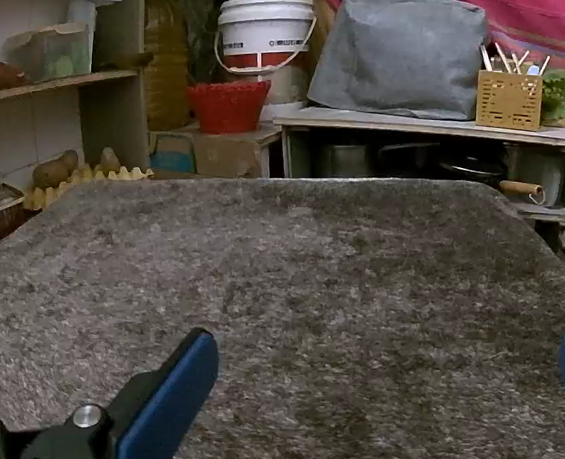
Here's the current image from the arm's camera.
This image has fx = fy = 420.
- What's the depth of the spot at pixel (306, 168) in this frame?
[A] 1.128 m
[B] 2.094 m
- [A]
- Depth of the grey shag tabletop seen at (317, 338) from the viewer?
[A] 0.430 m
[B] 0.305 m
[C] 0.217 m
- [B]
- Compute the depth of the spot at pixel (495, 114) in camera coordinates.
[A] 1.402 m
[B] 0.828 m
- [B]
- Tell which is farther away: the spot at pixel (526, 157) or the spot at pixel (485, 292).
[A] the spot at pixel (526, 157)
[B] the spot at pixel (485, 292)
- [A]
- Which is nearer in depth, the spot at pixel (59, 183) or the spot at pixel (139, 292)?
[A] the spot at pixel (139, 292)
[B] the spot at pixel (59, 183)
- [A]
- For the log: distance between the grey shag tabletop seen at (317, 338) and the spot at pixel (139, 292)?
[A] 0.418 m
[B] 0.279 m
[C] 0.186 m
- [C]
